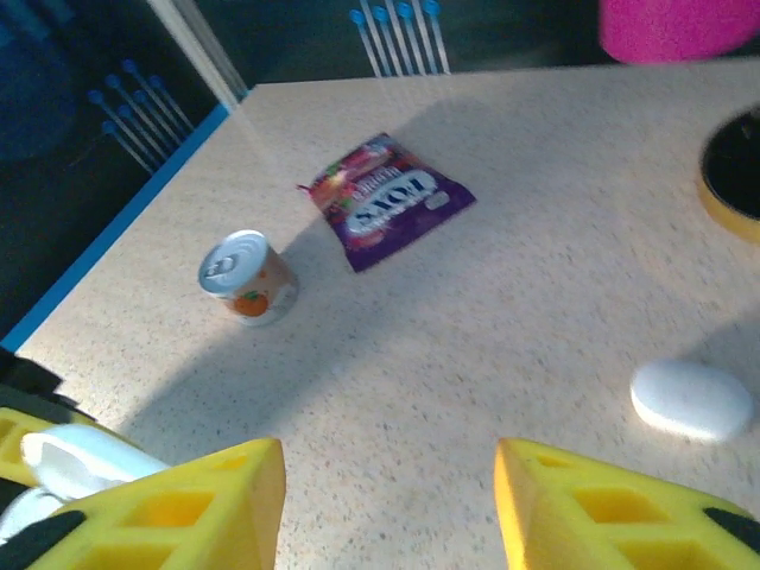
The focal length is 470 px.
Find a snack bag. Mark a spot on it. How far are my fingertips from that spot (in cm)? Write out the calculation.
Where the fingertips would meet: at (388, 462), depth: about 9.3 cm
Snack bag: at (381, 198), depth: about 45.3 cm
Forward = object depth - fingertip depth = 45.3 - 9.3 = 36.0 cm
Right of the fingertips: about -0.1 cm
Down from the fingertips: about -12.3 cm
Total distance = sqrt(forward^2 + right^2 + down^2) = sqrt(36.0^2 + (-0.1)^2 + (-12.3)^2) = 38.0 cm
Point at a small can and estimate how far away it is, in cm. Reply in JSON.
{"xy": [241, 272], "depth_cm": 42.2}
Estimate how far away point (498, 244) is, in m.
0.413
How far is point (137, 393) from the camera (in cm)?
46.8
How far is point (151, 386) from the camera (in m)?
0.467
